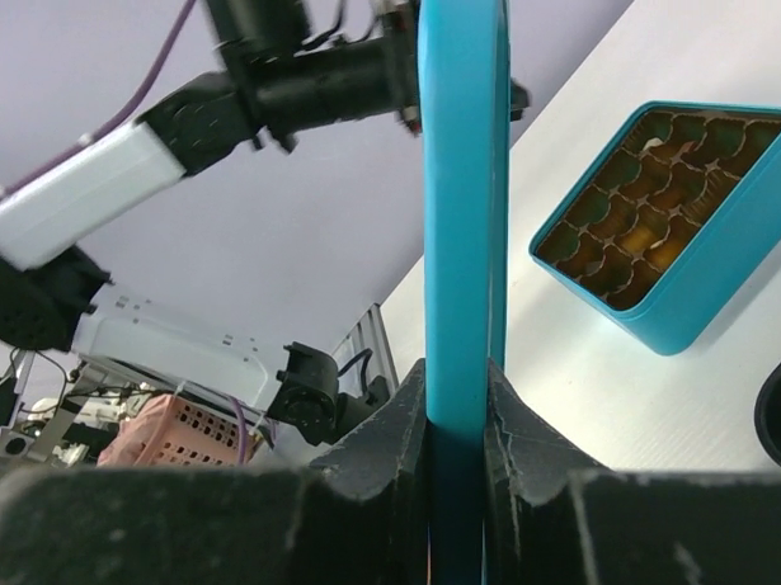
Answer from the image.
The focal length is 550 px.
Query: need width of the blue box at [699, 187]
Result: I'd put it at 18.6 centimetres.
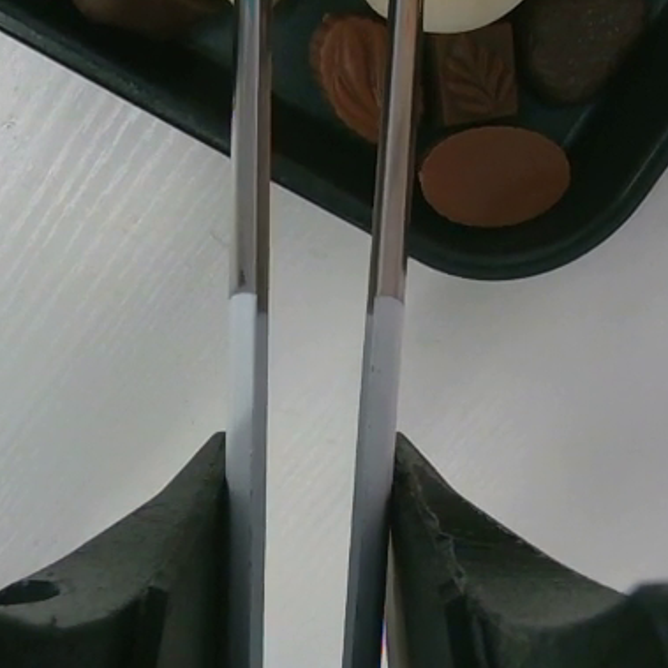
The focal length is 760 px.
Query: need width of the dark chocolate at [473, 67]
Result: I'd put it at 1.9 centimetres.
